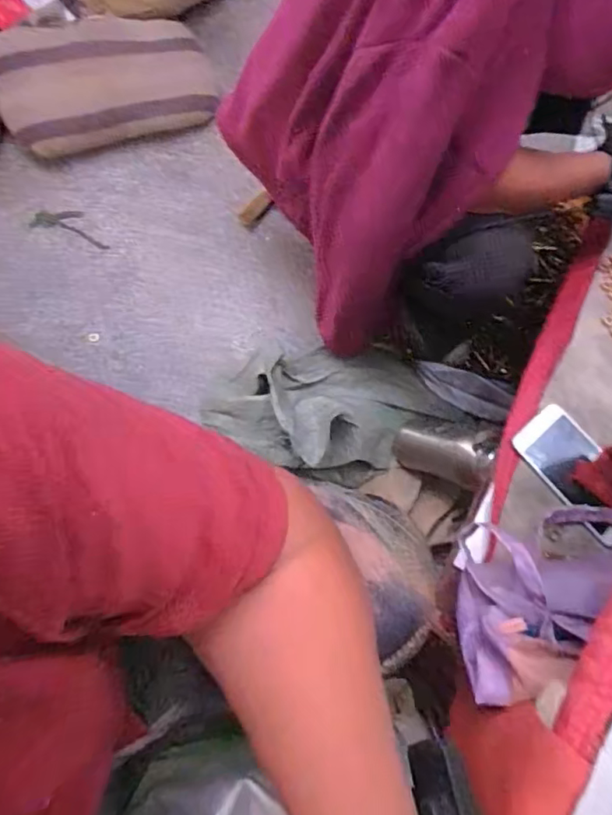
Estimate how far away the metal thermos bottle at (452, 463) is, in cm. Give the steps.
Edge pixels: (393, 443), (493, 463)
Real span ≈ 15.4 cm
Span in pixels = √((493 − 393)² + (463 − 443)²) = 102 px
Focal length ≈ 540 px
Distance from the camera = focal length × real span / span in pixels = 540 × 15.4 / 102 = 81.5 cm
